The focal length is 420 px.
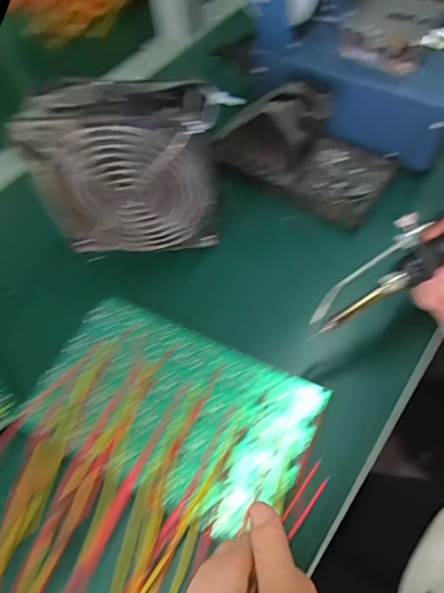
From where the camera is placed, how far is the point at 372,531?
40.2 cm

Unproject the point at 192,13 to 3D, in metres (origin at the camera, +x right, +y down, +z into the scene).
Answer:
(-0.034, -0.330, 0.511)

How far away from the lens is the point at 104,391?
0.279m

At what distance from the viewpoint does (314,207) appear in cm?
36.6

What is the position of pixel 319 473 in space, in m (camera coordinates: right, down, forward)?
(0.075, 0.136, 0.315)

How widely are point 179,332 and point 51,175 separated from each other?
5.39 inches

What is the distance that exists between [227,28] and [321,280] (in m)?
0.299

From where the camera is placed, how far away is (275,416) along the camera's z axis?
26.1 cm

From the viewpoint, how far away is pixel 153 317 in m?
0.307

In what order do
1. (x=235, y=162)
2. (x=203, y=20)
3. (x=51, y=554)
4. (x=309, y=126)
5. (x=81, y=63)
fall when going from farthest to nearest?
1. (x=81, y=63)
2. (x=203, y=20)
3. (x=235, y=162)
4. (x=309, y=126)
5. (x=51, y=554)

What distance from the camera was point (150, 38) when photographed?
54.7 cm

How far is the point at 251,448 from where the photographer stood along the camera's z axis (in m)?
0.253

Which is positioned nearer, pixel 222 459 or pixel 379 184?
pixel 222 459

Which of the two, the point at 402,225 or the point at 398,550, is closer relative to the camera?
the point at 402,225

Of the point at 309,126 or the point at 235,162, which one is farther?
the point at 235,162

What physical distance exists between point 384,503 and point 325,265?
0.257m

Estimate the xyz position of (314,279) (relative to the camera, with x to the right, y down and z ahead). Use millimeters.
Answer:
(91, -16, 409)

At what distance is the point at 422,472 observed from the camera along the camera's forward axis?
2.902ft

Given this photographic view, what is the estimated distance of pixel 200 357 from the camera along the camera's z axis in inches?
11.29

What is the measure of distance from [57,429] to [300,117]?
285 mm

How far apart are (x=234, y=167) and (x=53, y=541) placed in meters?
0.312

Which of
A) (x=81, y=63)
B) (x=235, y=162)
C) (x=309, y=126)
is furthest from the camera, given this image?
(x=81, y=63)

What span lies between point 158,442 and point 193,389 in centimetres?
3.9
